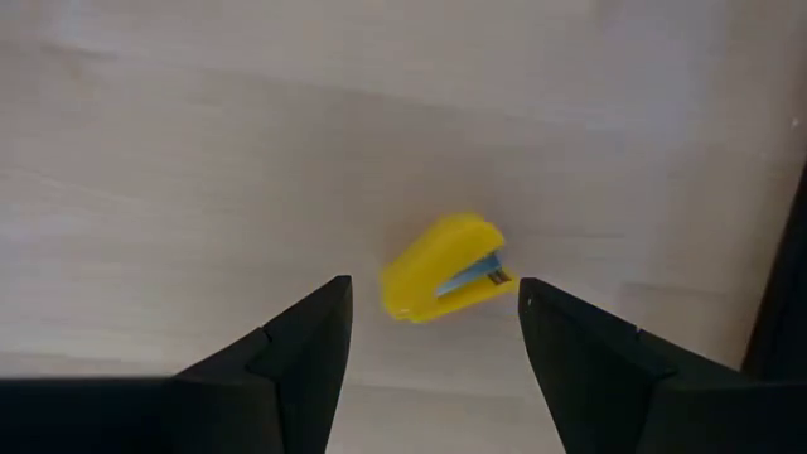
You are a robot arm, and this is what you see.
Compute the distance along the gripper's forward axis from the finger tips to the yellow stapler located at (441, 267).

10 millimetres more.

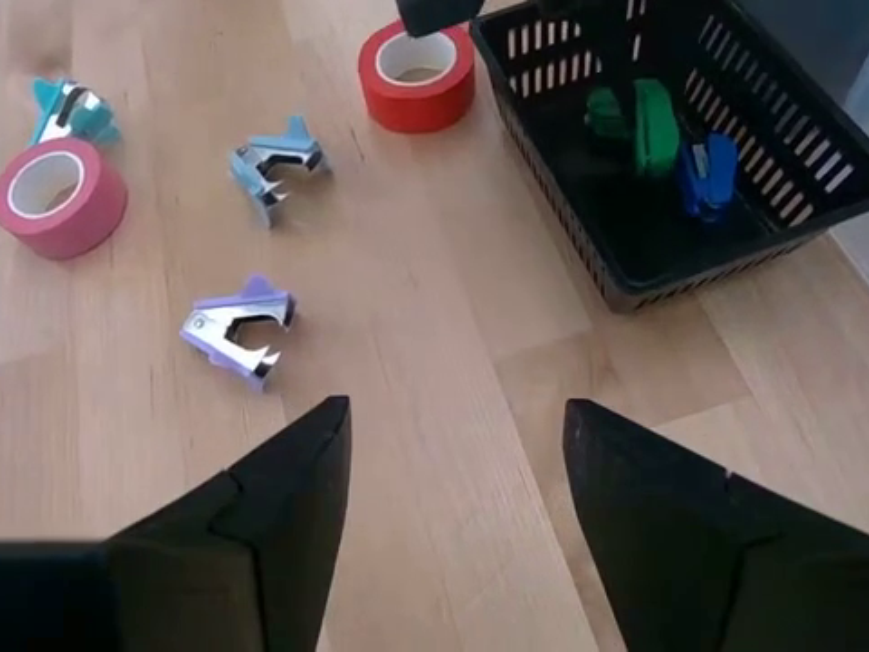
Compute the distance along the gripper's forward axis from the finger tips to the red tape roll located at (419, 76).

259 millimetres more.

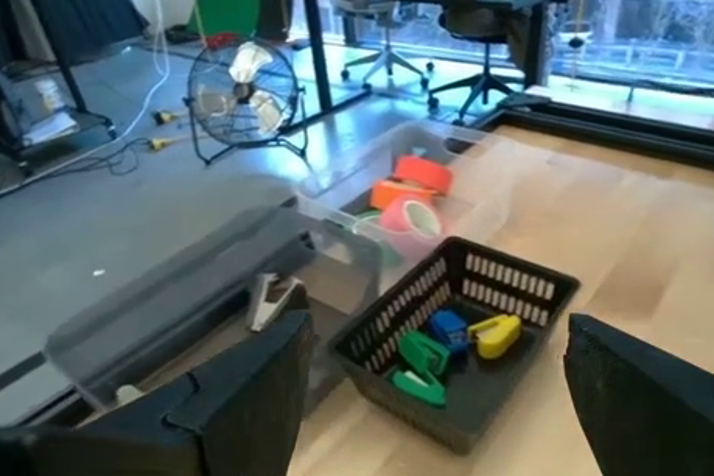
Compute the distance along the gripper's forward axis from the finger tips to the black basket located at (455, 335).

236 millimetres more.

